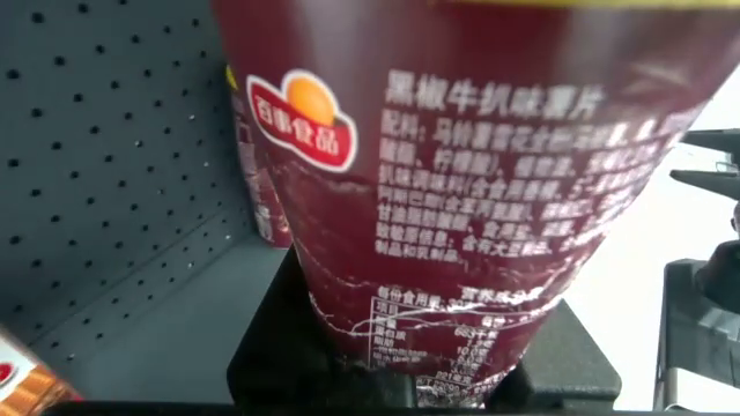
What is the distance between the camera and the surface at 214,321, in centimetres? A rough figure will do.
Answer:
Its depth is about 37 cm.
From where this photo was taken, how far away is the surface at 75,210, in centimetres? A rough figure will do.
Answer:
About 28 cm.
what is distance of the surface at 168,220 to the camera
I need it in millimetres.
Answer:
Depth: 353 mm.
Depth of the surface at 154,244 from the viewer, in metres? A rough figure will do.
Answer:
The surface at 154,244 sits about 0.35 m away.
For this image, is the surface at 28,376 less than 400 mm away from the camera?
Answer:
Yes.
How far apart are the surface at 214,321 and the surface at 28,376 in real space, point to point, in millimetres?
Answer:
approx 145 mm
